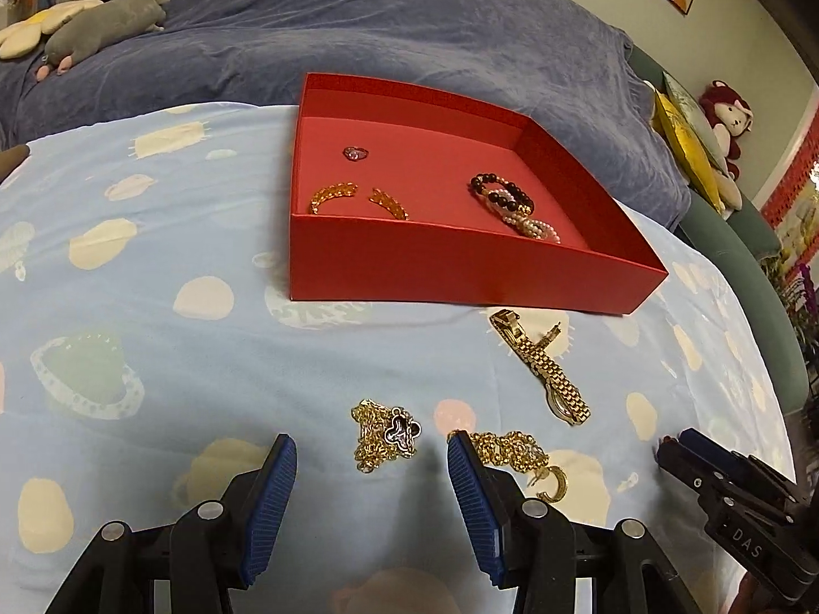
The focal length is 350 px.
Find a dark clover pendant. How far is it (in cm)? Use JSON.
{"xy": [401, 429], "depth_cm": 13.7}
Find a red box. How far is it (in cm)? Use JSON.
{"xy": [457, 270], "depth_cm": 15.6}
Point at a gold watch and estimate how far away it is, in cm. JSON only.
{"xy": [541, 365], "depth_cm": 16.6}
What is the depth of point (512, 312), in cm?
17.7
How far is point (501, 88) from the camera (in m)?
0.605
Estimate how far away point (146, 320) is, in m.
0.135
